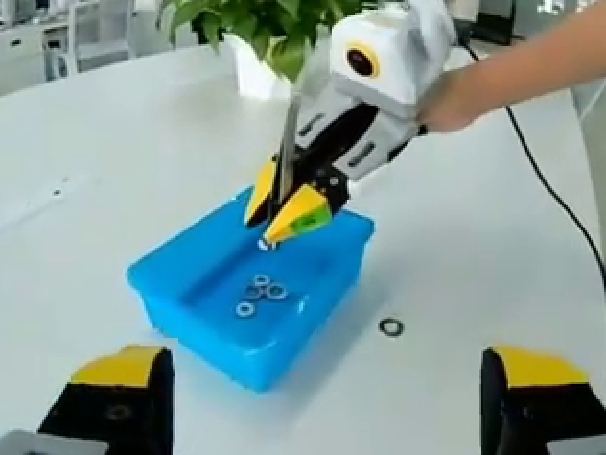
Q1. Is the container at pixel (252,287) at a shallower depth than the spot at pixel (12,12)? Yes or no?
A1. Yes

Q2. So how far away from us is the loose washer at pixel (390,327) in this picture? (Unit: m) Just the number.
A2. 0.304

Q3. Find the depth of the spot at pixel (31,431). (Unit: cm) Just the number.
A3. 19.6

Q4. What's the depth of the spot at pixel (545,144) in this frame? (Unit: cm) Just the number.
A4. 65.1

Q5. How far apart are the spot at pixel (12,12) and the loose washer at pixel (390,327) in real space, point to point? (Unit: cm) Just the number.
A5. 347.9

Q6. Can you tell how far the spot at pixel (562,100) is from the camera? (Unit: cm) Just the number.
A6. 96.7

